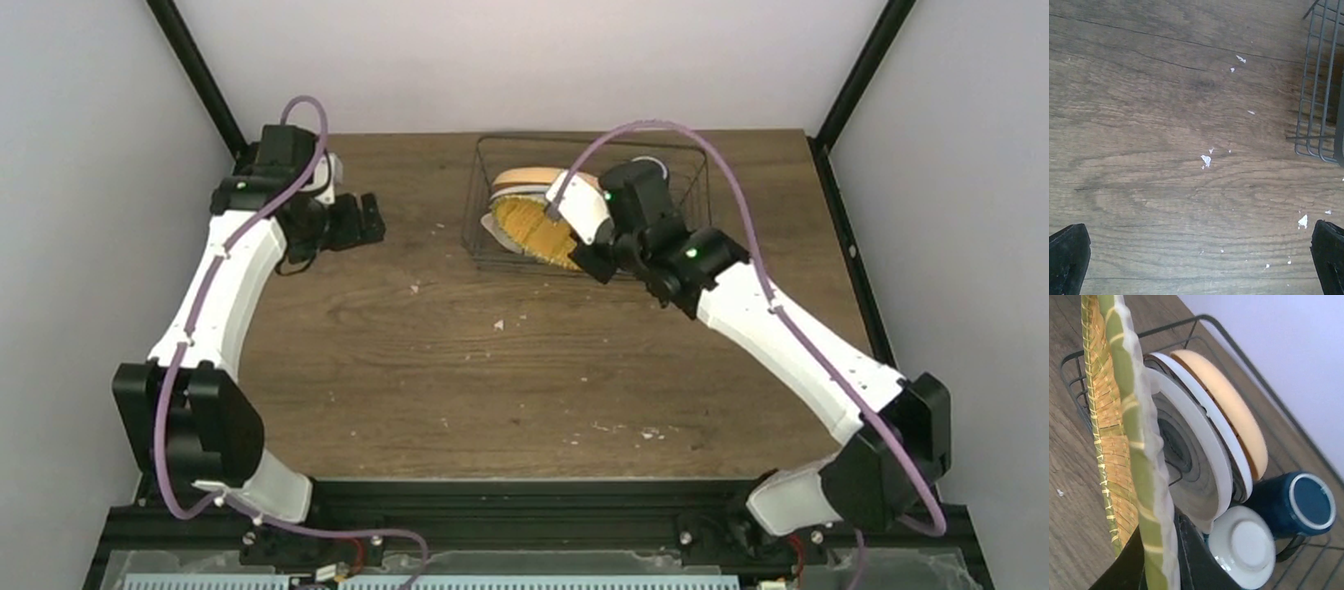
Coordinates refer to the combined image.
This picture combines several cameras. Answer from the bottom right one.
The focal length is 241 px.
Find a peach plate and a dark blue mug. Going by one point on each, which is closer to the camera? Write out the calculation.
Peach plate: at (1230, 412), depth ≈ 22.3 cm
Dark blue mug: at (1301, 507), depth ≈ 29.4 cm
Compare the depths: 22.3 < 29.4
Closer: peach plate
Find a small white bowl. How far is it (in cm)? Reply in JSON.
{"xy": [1242, 547], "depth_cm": 27.2}
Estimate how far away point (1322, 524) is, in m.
0.29
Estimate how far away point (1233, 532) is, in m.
0.28
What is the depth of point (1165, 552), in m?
0.06
